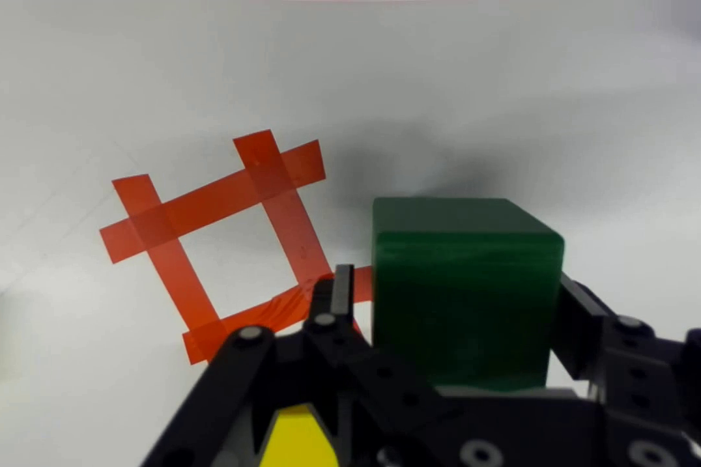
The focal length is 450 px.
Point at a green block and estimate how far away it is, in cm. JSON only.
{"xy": [466, 254], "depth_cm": 13.3}
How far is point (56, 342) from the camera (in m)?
0.237
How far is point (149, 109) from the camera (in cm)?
20.5
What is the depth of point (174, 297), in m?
0.229
